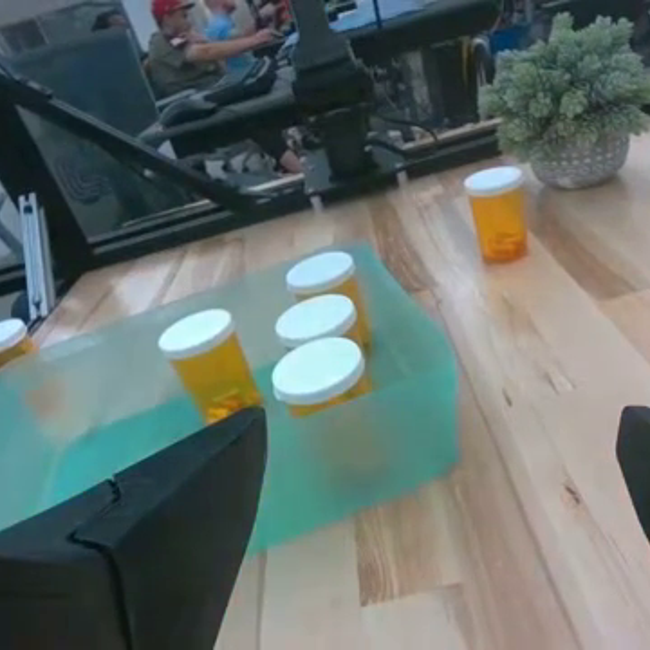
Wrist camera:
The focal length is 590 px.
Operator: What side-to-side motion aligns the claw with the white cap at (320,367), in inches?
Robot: Roughly 1.7 inches left for the white cap at (320,367).
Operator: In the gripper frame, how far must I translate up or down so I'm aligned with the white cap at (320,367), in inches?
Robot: The gripper's vertical error to the white cap at (320,367), expressed in its own frame, is 2.2 inches down.
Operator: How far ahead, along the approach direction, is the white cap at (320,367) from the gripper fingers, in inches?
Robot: 6.0 inches in the pointing direction.
